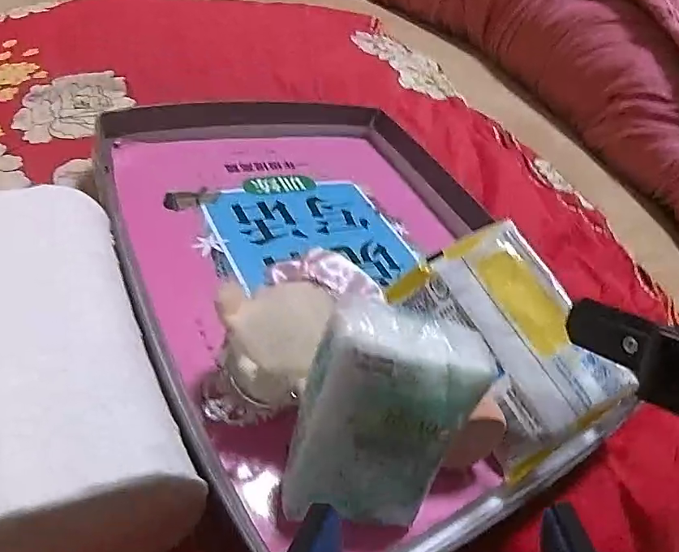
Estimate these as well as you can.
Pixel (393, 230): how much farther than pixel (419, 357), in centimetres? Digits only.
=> 18.5
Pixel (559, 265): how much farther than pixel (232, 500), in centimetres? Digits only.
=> 22.4
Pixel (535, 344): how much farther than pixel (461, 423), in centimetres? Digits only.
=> 6.2
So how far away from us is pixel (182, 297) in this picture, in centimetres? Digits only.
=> 23.5
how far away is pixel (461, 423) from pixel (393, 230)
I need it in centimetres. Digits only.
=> 19.1
